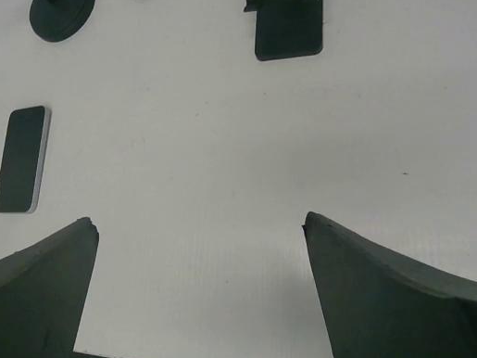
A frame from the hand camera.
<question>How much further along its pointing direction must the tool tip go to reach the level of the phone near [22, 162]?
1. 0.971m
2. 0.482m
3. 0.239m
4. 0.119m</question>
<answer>3</answer>
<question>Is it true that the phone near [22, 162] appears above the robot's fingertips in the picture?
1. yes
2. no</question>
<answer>1</answer>
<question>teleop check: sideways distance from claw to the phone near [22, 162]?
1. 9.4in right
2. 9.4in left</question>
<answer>2</answer>
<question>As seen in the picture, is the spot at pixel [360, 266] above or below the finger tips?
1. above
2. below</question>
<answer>2</answer>
